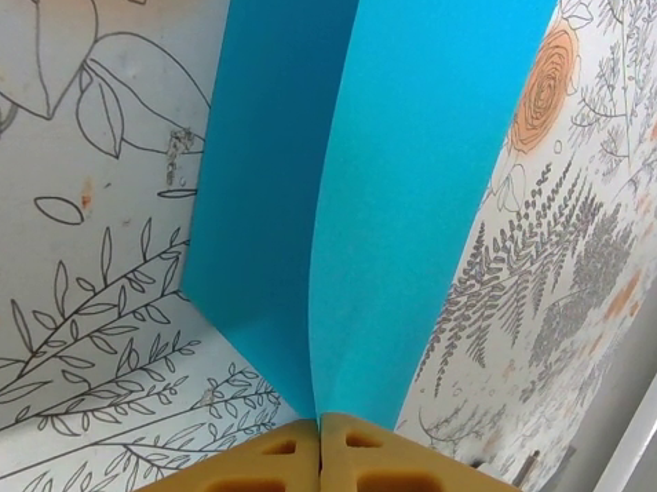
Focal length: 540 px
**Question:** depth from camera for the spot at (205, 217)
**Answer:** 88 mm

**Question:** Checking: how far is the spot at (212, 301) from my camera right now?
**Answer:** 92 mm

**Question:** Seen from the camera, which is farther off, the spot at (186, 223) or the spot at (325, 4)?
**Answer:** the spot at (186, 223)

